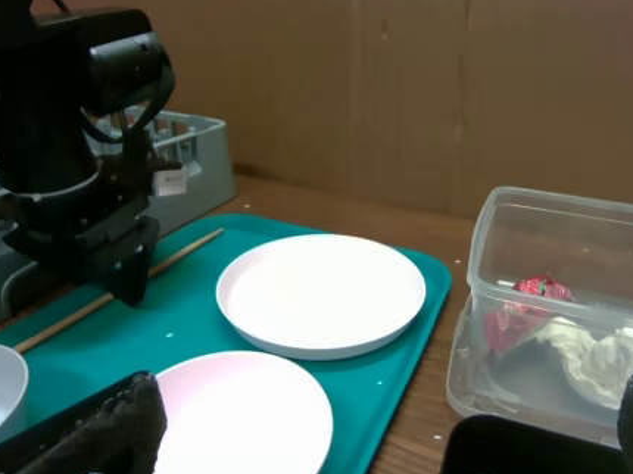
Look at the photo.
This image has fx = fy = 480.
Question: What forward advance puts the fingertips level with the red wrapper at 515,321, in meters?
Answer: 0.177 m

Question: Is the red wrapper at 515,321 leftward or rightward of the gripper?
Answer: Right

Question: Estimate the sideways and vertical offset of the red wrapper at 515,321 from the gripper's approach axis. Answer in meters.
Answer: Right: 0.079 m and down: 0.110 m

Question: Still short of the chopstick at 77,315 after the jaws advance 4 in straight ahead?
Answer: Yes

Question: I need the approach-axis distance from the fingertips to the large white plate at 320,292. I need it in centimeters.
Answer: 30.7 cm

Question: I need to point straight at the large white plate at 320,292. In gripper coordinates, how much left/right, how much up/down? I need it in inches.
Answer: Left: 2.6 in and down: 6.8 in

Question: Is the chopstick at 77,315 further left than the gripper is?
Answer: Yes

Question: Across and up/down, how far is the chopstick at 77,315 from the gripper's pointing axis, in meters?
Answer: Left: 0.265 m and down: 0.166 m

